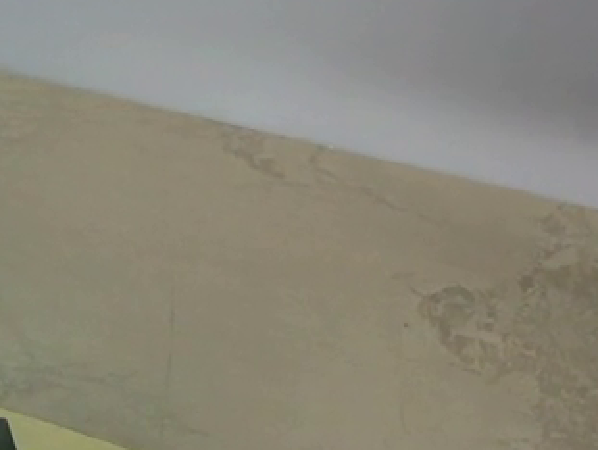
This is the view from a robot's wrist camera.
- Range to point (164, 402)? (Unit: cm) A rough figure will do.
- Point (164, 402) has a depth from the camera of 43 cm.
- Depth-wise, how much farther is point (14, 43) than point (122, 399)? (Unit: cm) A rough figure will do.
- Taking point (122, 399) as the reference, point (14, 43) is farther away by 17 cm.
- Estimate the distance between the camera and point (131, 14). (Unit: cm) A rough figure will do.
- From the look of it, point (131, 14) is 58 cm from the camera.
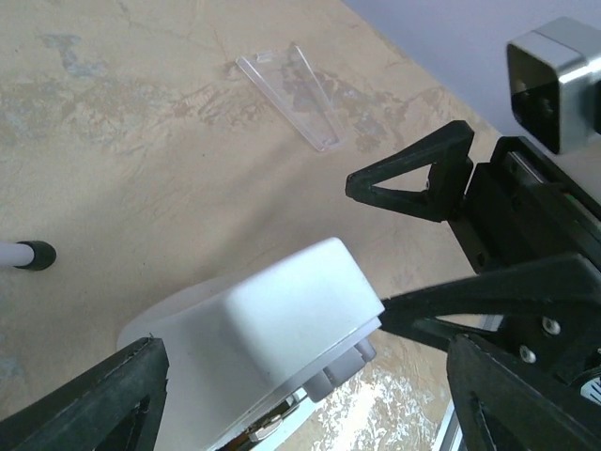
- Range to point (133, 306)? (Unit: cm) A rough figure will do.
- Point (133, 306) has a depth from the camera of 26 cm.
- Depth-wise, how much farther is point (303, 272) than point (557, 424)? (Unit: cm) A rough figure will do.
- Taking point (557, 424) as the reference, point (303, 272) is farther away by 4 cm.
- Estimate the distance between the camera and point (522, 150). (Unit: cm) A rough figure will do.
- From the look of it, point (522, 150) is 20 cm from the camera.
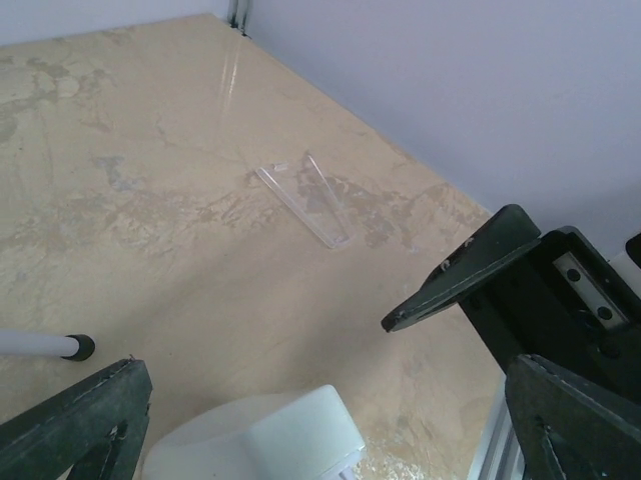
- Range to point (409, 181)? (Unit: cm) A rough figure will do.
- Point (409, 181) has a depth from the camera of 59 cm.
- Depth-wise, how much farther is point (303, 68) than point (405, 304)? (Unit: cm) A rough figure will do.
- Taking point (405, 304) as the reference, point (303, 68) is farther away by 58 cm.
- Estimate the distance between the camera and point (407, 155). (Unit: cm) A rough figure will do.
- From the look of it, point (407, 155) is 63 cm from the camera.
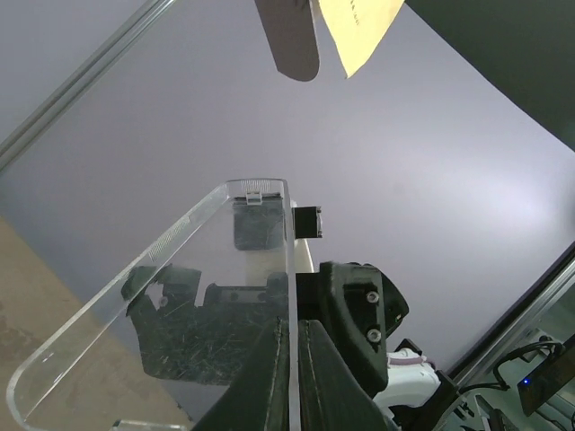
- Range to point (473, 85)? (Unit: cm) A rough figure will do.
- Point (473, 85) has a depth from the camera of 76 cm.
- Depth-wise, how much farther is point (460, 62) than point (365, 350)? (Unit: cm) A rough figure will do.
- Taking point (365, 350) as the reference, point (460, 62) is farther away by 61 cm.
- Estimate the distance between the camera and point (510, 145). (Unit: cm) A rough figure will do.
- From the look of it, point (510, 145) is 75 cm from the camera.
